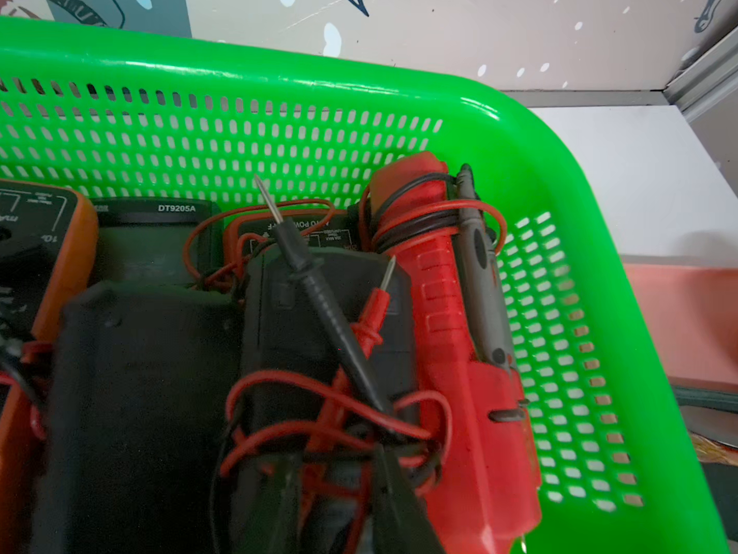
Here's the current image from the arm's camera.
If I wanted my jaws lined up with the basket @ (101, 111), how far would I slide sideways?
Left 11.5 centimeters.
Please estimate the fingertips' distance from the black multimeter @ (146, 226).
16.2 centimeters.
How far forward of the tool tip is the basket @ (101, 111), along the tool axis?
12.0 centimeters.
